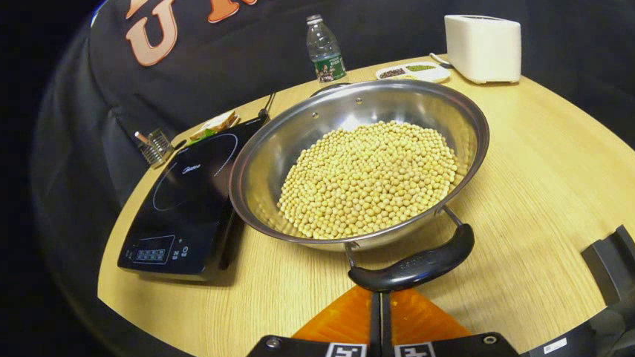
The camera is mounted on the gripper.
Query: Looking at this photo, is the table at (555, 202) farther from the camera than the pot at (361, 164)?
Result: no
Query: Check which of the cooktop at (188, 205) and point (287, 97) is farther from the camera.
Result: point (287, 97)
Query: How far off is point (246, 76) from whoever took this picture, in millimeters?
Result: roughly 731 mm
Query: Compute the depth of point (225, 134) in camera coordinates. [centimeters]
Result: roughly 43.5 cm
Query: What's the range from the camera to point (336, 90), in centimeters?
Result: roughly 30.6 cm
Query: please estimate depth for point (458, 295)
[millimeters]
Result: roughly 131 mm
